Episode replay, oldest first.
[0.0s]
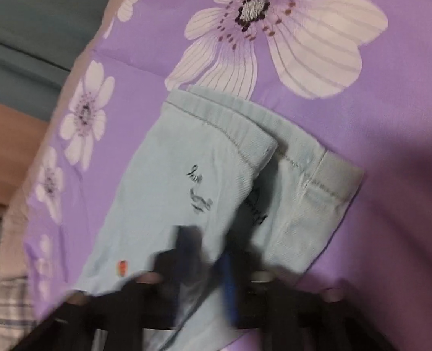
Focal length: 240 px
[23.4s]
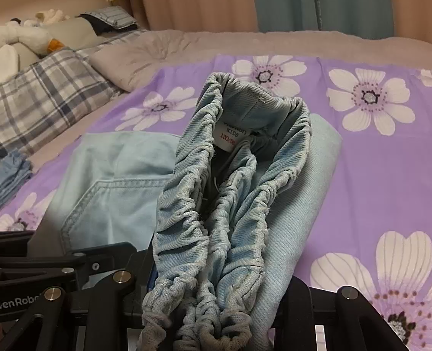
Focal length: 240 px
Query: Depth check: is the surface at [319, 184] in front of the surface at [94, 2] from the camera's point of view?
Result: yes
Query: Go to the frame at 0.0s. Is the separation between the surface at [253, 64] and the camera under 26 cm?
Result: yes
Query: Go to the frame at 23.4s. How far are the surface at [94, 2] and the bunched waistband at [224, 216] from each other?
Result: 165.6 cm
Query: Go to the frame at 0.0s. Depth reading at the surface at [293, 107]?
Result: 10.0 cm
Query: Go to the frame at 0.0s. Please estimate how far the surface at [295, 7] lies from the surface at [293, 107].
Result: 7.7 cm
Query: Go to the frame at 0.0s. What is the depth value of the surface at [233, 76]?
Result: 13.8 cm
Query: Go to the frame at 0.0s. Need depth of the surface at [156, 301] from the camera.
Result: 6.9 cm
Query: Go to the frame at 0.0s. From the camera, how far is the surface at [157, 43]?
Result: 27.8 cm
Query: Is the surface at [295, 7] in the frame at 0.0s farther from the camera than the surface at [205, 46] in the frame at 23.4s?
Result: no
